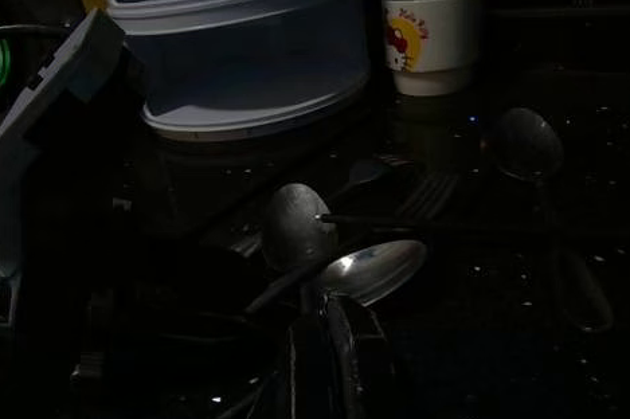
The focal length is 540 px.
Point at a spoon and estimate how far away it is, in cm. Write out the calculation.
Position in the image: (372, 269)
Endpoints: (363, 249), (389, 295)
Apparent size = sqrt((389 - 363)^2 + (295 - 249)^2) = 53 px
True size ≈ 2.4 cm
Distance from the camera = focal length * true size / apparent size = 540 * 2.4 / 53 = 24.5 cm
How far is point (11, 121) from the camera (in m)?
0.16
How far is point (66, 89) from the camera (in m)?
0.16
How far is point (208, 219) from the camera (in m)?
0.35
